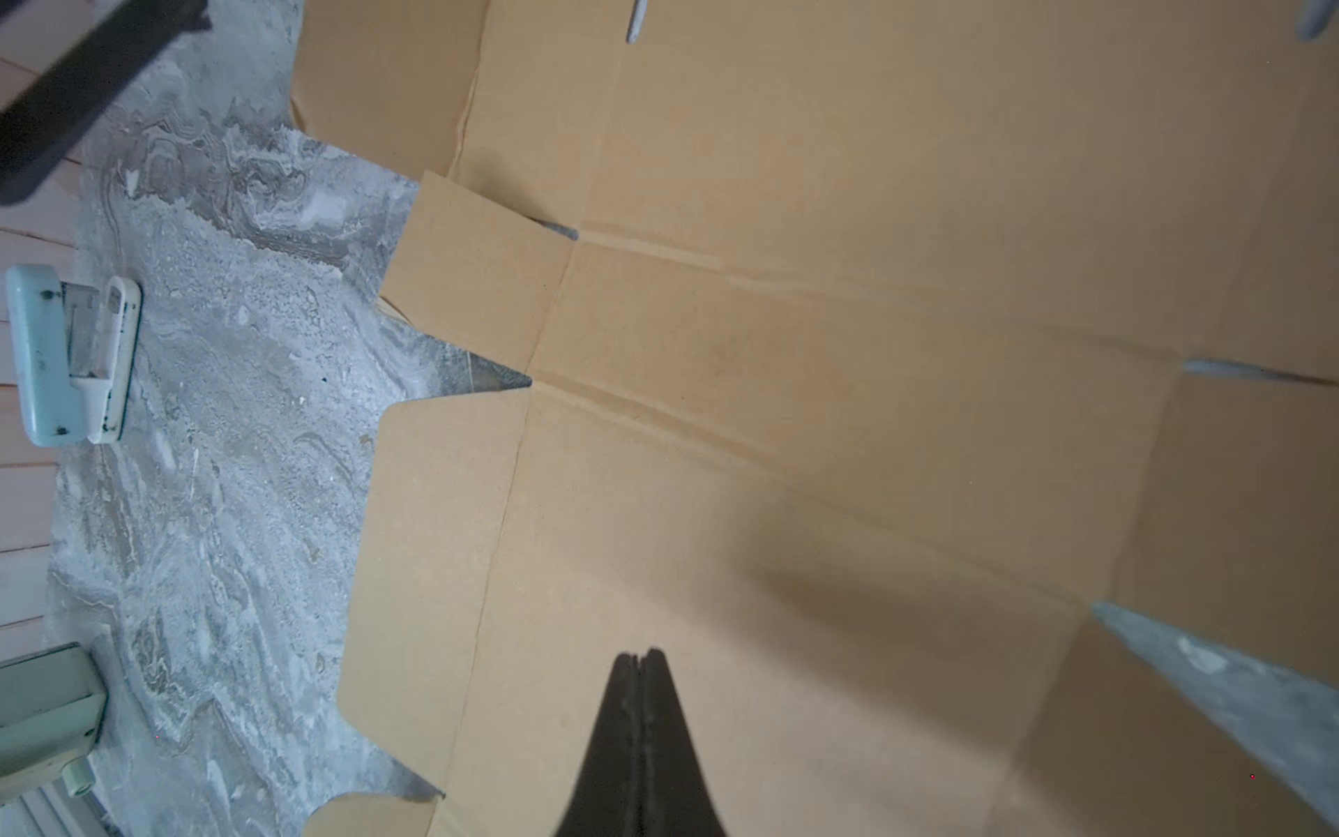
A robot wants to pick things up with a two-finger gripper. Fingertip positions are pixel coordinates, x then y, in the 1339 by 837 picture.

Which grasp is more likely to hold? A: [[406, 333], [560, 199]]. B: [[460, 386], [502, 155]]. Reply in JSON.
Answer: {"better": "B", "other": "slips"}

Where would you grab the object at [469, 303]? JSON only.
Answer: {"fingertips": [[467, 373], [471, 165]]}

